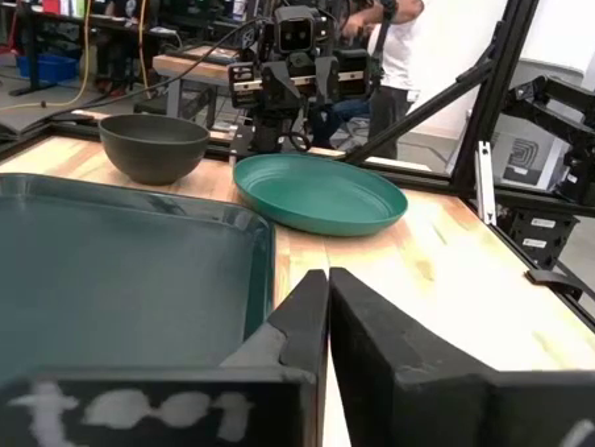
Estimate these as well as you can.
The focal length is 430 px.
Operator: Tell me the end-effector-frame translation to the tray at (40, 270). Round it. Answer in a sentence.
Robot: The fingertips will meet the tray at (40, 270) after a gripper-frame move of 23 centimeters left, 12 centimeters down and 24 centimeters forward.
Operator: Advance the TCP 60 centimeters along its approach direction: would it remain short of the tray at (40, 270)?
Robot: No
